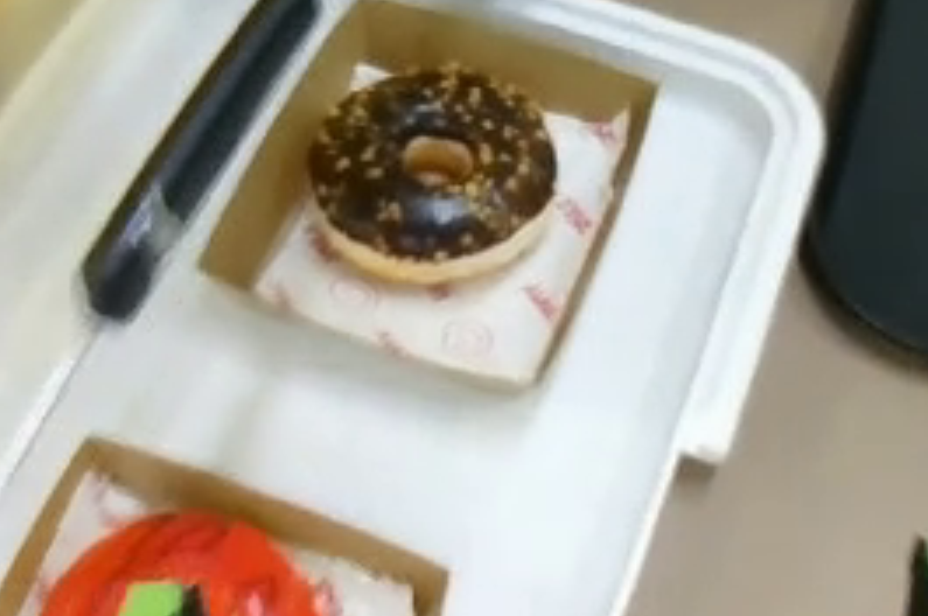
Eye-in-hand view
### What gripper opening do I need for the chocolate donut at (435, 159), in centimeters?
9.1 cm

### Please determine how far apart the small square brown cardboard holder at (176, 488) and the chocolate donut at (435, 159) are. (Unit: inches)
6.2 in

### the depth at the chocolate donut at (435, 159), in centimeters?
47.7 cm

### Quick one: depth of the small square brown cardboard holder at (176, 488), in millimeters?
400 mm

